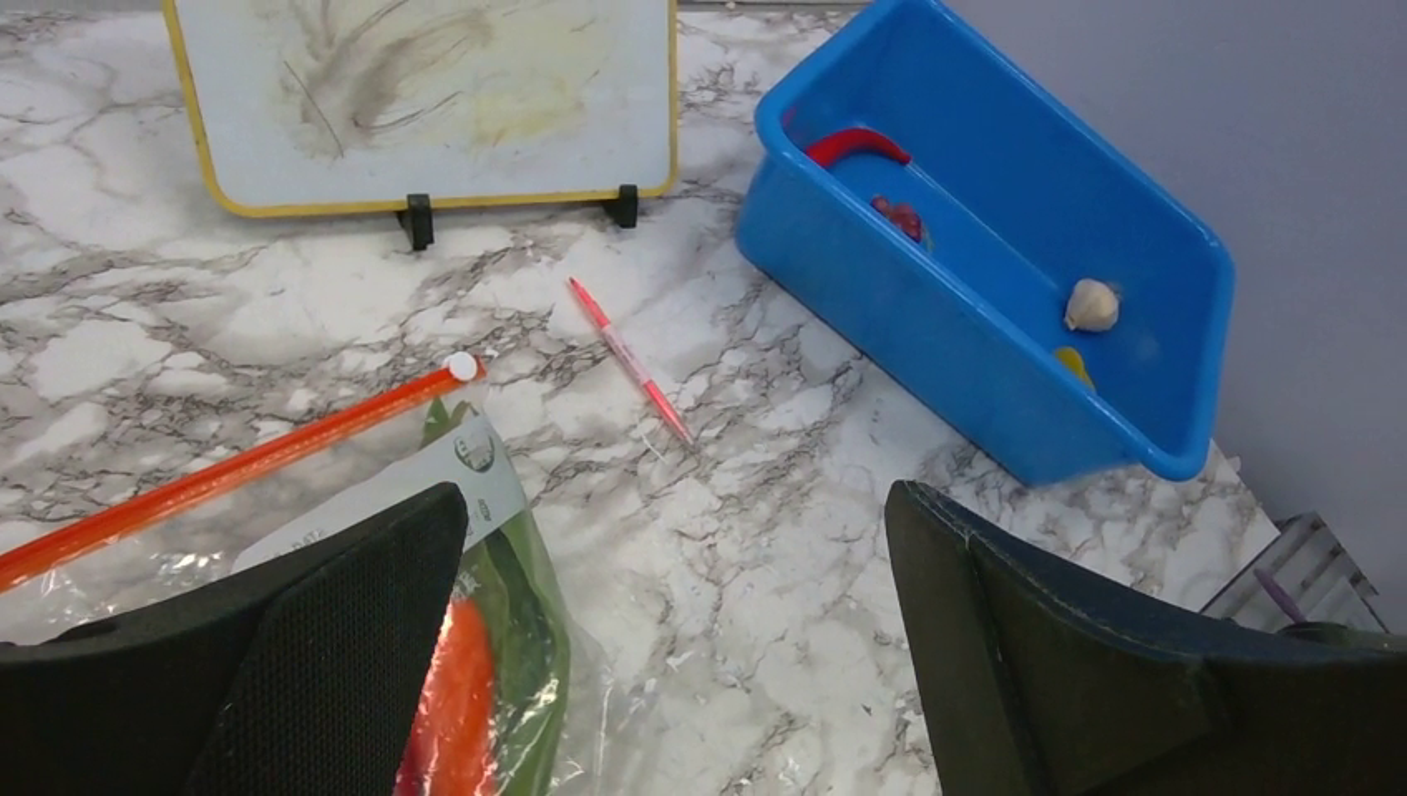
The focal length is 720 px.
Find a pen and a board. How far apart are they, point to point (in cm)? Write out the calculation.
Pen: pixel (623, 352), depth ≈ 48.9 cm
Board: pixel (472, 103), depth ≈ 45.4 cm
Offset across the image ≈ 18.1 cm
Depth offset = 48.9 - 45.4 = 3.5 cm
Distance = √(offset across the image² + depth offset²) = √(18.1² + 3.5²) = 18.4 cm
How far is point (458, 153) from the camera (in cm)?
45.9
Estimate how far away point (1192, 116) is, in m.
0.70
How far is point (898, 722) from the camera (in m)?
0.46
